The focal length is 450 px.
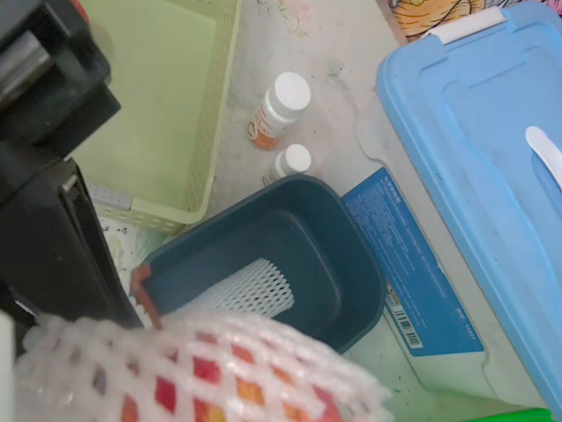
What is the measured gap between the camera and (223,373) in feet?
0.284

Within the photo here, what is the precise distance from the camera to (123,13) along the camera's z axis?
510 mm

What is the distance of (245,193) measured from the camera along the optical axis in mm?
515

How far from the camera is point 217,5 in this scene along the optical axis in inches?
21.65

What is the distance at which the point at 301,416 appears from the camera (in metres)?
0.087

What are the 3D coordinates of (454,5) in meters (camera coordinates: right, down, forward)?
(0.221, -0.250, 0.675)

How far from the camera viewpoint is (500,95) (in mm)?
450

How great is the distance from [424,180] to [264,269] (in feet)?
0.528

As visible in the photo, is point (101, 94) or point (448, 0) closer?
point (101, 94)

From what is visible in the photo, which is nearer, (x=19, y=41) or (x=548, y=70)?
(x=19, y=41)

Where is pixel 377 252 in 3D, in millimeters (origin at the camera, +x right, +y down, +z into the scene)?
(98, 44, 508)

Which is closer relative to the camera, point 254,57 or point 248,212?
point 248,212

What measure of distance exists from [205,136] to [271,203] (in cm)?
9.9

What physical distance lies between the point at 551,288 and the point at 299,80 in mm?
285

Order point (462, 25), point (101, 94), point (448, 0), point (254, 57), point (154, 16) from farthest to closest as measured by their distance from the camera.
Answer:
point (448, 0) → point (254, 57) → point (154, 16) → point (462, 25) → point (101, 94)

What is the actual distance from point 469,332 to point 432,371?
83 millimetres

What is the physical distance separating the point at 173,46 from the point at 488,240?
1.239 feet

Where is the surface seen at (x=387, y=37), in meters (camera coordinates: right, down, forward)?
(0.140, -0.222, 0.689)

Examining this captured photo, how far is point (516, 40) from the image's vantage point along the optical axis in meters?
0.485

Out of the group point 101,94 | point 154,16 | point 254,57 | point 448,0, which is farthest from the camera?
point 448,0

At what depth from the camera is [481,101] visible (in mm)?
438

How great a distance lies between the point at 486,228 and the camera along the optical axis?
390 mm

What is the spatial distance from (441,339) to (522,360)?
0.097 meters
